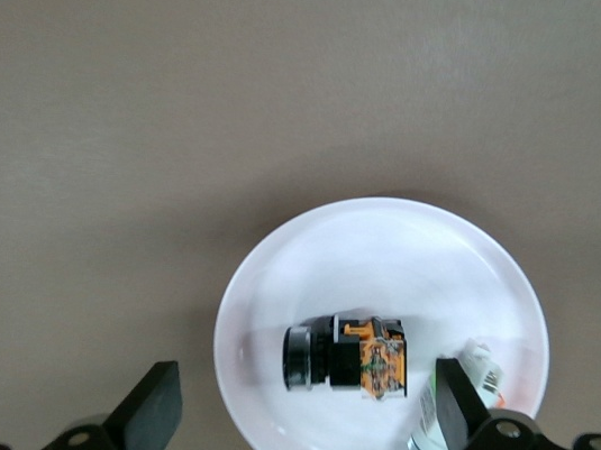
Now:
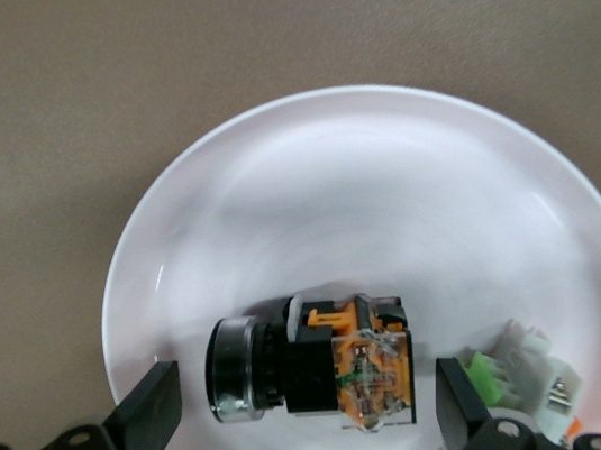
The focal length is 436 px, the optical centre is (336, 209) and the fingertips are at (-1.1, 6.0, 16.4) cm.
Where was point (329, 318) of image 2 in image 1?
[357, 330]
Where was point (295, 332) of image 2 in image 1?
[337, 337]
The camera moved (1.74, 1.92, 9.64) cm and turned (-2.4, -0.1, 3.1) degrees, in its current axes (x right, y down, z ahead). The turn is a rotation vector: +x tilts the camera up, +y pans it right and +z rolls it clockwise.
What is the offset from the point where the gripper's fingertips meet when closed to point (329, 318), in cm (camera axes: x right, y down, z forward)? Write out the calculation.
Match in image 1: (357, 330)
Lens distortion: small
With the camera's turn undone = (357, 330) rotated by (2.4, 0.1, -3.1) degrees = (363, 309)
Shift in x = 363 - 329 = 34 px
Pixels from centre = 363 - 336 = 27 px
Depth = (focal length * move right - pixels from centre * move ahead) / shift = (436 * 1.74 - 27 * 9.64) / 34 = (758.64 - 260.28) / 34 = 498.36 / 34 = 14.7 cm
Right of the camera = (x - centre x) * depth / focal length = (329 - 336) * 14.7 / 436 = -0.2 cm
Down from the camera = (y - centre y) * depth / focal length = (318 - 209) * 14.7 / 436 = 3.7 cm
Offset = (right, down, depth) - fingertips = (-0.2, 3.7, 14.7) - (-1.1, 6.0, 16.4) = (0.9, -2.3, -1.7) cm
Would closing now pinch that exact spot? no
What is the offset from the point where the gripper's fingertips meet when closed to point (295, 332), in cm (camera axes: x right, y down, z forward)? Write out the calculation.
Match in image 1: (337, 337)
Lens distortion: small
With the camera's turn undone = (337, 337) rotated by (2.4, 0.1, -3.1) degrees = (344, 317)
Shift in x = 344 - 295 = 49 px
Pixels from centre = 344 - 336 = 8 px
Depth = (focal length * move right - pixels from centre * move ahead) / shift = (436 * 1.74 - 8 * 9.64) / 49 = (758.64 - 77.12) / 49 = 681.52 / 49 = 13.9 cm
Right of the camera = (x - centre x) * depth / focal length = (295 - 336) * 13.9 / 436 = -1.3 cm
Down from the camera = (y - centre y) * depth / focal length = (332 - 209) * 13.9 / 436 = 3.9 cm
Offset = (right, down, depth) - fingertips = (-1.3, 3.9, 13.9) - (-1.1, 6.0, 16.4) = (-0.2, -2.1, -2.5) cm
Would closing now pinch that exact spot? no
